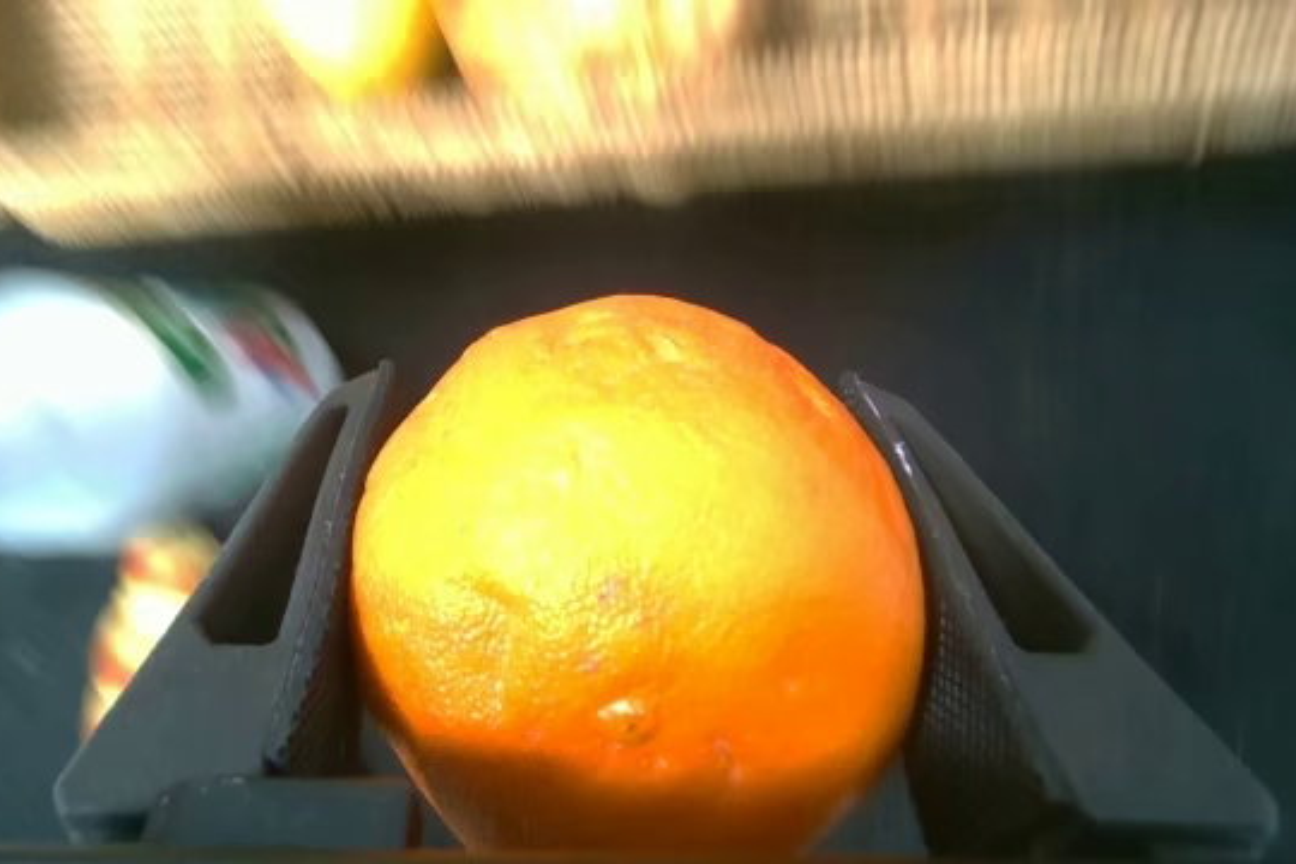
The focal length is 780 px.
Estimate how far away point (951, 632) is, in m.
0.088
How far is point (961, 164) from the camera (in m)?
0.213
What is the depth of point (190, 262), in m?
0.250
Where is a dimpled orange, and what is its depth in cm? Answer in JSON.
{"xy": [637, 577], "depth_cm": 7.7}
